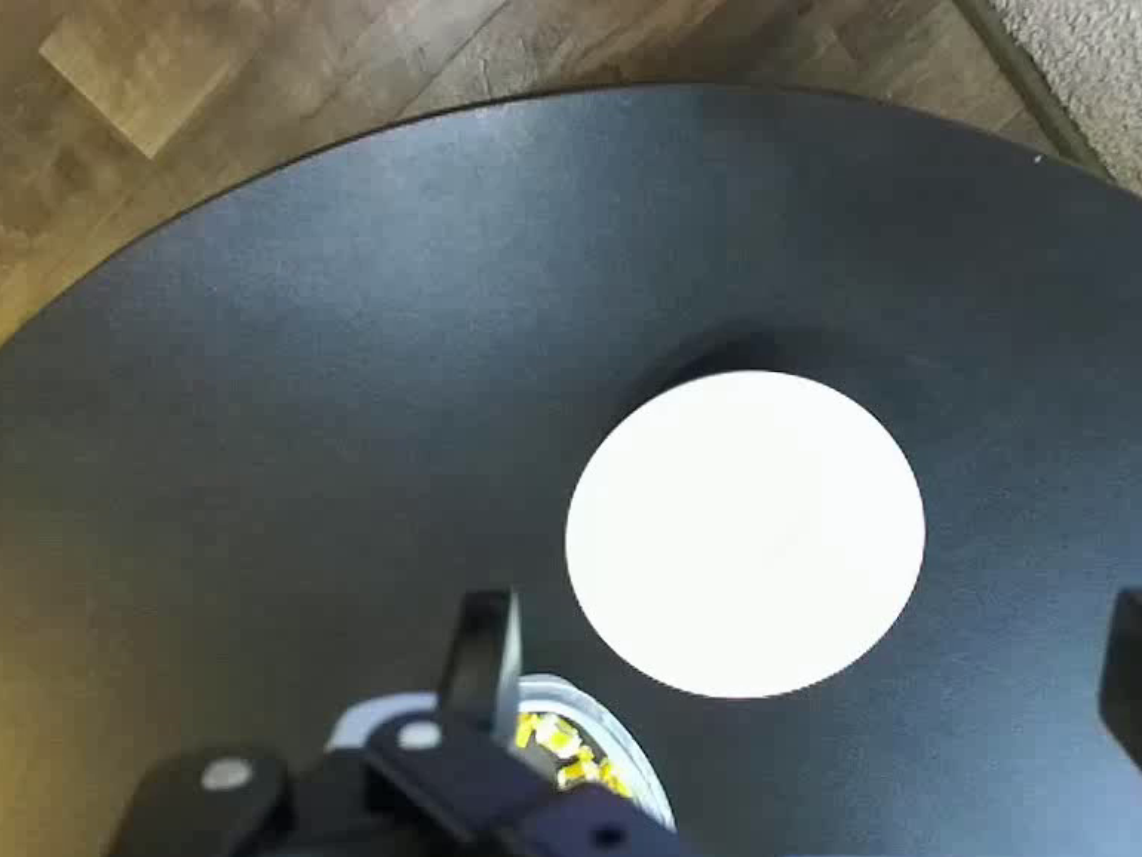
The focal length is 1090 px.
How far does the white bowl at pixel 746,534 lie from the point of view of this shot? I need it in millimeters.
559 mm
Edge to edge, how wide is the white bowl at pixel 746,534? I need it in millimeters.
177 mm
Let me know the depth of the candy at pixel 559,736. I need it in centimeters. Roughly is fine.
61 cm
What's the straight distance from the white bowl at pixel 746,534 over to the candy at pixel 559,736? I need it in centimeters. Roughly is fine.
16 cm
